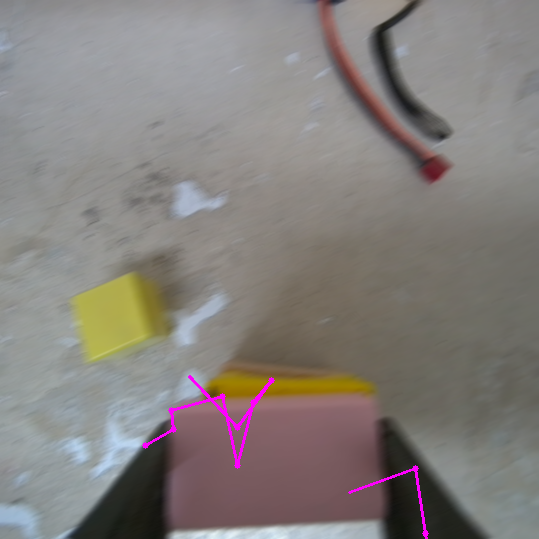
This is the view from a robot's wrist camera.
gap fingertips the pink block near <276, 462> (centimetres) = 1
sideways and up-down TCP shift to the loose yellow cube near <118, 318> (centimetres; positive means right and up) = -7, 1
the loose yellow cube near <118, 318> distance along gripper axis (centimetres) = 5
